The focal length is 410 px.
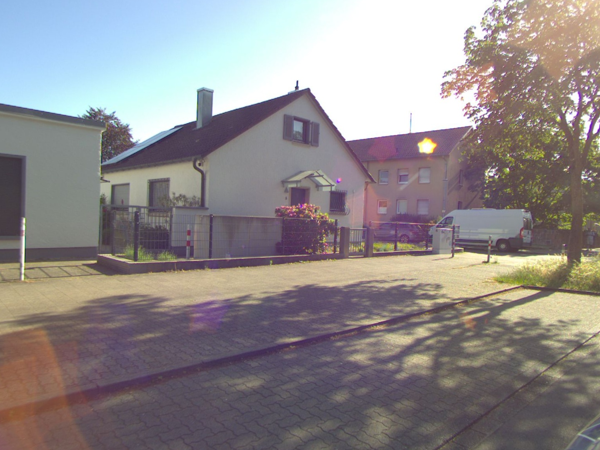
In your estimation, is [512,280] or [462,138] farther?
[462,138]

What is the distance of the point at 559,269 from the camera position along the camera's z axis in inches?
446

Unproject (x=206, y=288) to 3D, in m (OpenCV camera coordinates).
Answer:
(-1.74, 1.14, 7.55)

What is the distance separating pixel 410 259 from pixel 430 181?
24.9 m

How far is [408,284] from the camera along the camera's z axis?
919 centimetres

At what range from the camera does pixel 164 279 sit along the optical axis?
7980 mm

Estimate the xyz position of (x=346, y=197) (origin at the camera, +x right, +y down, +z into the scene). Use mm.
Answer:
(1990, -1160, 18364)

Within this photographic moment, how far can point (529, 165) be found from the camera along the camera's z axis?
3398 centimetres

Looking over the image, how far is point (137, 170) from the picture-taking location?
17.0 meters

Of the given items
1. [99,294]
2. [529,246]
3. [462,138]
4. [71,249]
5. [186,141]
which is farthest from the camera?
[529,246]

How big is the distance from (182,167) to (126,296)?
8722mm

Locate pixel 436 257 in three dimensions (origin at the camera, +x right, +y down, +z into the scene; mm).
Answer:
(4919, 1129, 15591)

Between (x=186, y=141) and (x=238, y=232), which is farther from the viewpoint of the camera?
(x=186, y=141)

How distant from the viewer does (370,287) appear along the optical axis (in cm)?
857

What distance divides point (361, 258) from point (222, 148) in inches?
226

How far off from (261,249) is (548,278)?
745 centimetres

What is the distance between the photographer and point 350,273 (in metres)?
10.6

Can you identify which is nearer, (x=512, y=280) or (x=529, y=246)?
(x=512, y=280)

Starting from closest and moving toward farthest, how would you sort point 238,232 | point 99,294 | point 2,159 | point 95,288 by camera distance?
point 99,294 → point 95,288 → point 2,159 → point 238,232

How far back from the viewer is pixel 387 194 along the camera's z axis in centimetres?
4013

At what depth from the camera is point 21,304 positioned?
5444 mm

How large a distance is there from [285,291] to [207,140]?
338 inches

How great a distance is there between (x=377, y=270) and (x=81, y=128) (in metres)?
8.51
